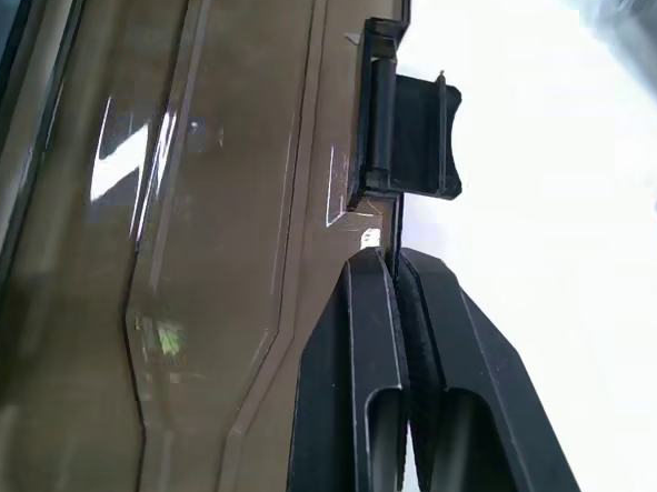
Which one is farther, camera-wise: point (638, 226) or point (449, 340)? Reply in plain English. Looks like point (638, 226).
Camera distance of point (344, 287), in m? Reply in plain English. Point (344, 287) sits about 0.079 m away.
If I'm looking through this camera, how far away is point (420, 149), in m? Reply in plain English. That's 0.106 m.
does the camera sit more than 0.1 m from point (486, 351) no
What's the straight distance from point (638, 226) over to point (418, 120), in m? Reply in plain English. I'd say 0.241 m.
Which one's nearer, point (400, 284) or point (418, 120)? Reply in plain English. Going with point (400, 284).
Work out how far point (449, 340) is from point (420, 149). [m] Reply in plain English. Around 0.055 m, point to point.
